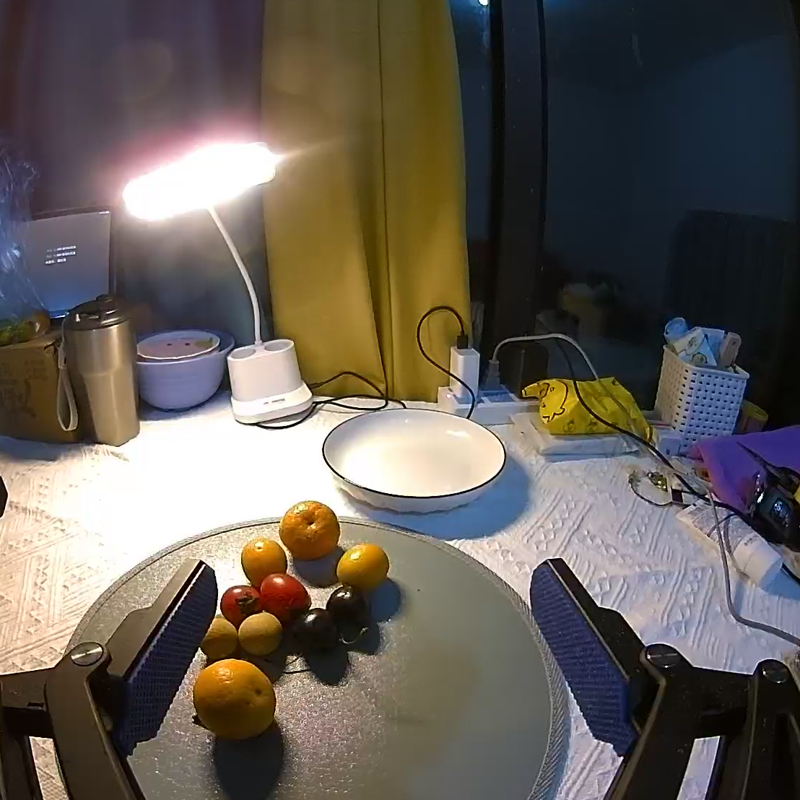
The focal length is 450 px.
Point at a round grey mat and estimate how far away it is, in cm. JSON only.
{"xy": [422, 689], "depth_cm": 22.5}
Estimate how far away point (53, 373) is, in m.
0.410
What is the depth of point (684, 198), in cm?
49.5
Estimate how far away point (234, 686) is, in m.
0.185
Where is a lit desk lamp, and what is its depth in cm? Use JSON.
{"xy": [263, 385], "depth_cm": 56.3}
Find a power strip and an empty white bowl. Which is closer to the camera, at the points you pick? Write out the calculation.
Power strip: at (487, 401), depth: about 54.3 cm
Empty white bowl: at (414, 458), depth: about 45.6 cm
Compare the depths: 45.6 < 54.3
Closer: empty white bowl
